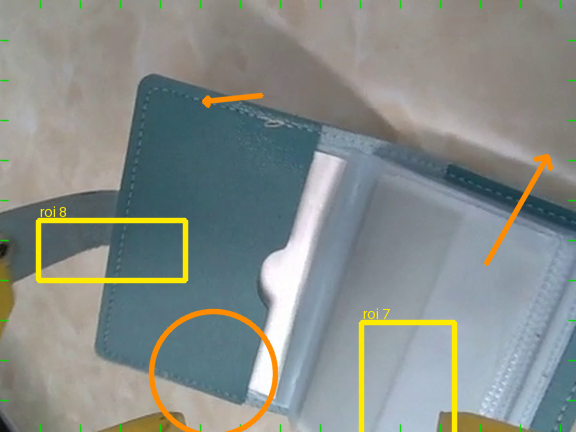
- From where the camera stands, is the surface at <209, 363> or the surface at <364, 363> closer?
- the surface at <364, 363>
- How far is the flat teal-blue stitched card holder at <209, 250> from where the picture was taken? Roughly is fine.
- 18 centimeters
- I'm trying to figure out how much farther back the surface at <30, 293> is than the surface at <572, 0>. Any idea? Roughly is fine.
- 18 centimeters
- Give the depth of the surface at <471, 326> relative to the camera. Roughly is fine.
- 15 centimeters
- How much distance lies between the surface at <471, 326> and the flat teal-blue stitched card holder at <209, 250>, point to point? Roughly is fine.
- 8 centimeters
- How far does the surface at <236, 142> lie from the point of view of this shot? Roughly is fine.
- 17 centimeters
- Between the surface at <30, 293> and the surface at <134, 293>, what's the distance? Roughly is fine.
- 16 centimeters
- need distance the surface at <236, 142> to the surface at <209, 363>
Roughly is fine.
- 8 centimeters
